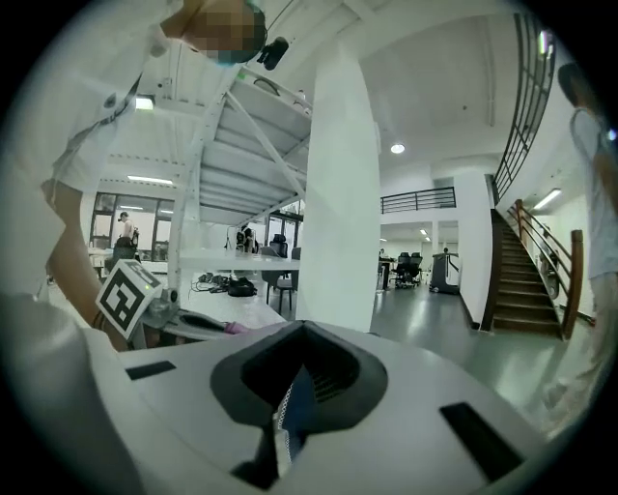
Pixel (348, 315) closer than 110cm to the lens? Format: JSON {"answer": true}
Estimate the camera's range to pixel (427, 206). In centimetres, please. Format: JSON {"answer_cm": 399.1}
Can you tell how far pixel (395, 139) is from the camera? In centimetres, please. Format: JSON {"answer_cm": 362.8}
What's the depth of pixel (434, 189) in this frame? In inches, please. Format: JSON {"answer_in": 145.9}
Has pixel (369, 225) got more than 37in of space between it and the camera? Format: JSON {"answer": false}
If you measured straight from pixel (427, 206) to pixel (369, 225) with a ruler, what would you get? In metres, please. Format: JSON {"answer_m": 5.407}
